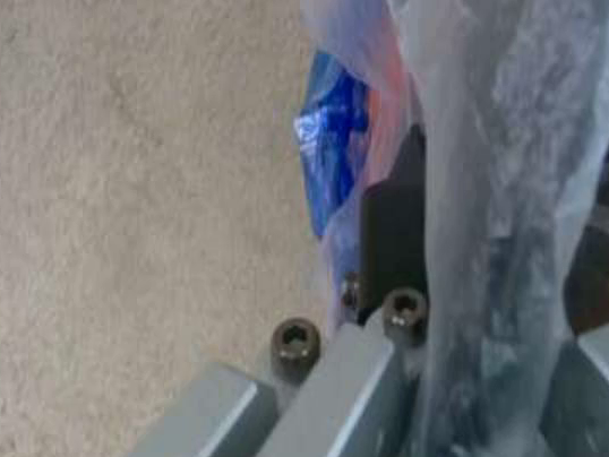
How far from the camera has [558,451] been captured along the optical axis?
91mm

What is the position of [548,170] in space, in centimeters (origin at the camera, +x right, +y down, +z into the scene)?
(3.7, -0.6, 7.9)

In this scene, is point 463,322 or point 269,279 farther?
point 269,279

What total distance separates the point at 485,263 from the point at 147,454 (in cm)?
5.0

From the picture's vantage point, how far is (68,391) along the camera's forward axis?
42.3cm

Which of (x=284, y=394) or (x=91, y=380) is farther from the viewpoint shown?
(x=91, y=380)

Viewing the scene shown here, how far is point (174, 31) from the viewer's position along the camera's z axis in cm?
41.7

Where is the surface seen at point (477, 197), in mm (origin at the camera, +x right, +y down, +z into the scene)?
(26, -3, 81)

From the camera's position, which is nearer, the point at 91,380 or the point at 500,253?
the point at 500,253

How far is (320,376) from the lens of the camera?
86 millimetres

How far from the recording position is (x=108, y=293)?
16.62 inches

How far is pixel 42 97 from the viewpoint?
406mm

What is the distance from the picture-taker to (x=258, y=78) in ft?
1.41

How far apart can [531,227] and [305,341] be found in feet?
0.14

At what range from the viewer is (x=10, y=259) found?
1.354 feet

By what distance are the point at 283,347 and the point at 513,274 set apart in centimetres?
4.1

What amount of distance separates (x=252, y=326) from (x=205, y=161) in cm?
10.2

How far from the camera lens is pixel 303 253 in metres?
0.44

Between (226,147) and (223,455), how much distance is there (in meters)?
0.36

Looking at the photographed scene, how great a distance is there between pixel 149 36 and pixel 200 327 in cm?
16.6

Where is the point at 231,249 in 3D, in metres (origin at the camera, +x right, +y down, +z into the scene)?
(-0.054, 0.011, 0.438)
